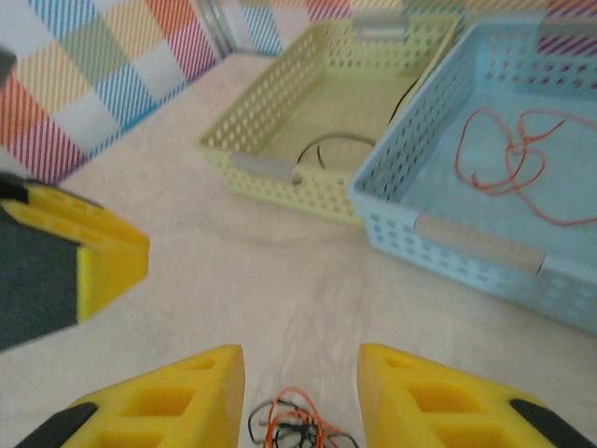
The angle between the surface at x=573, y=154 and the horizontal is 1°.
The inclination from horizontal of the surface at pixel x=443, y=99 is 88°.
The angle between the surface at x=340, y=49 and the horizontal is 85°.
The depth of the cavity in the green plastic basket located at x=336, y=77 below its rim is 0.08 meters.
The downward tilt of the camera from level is 47°.
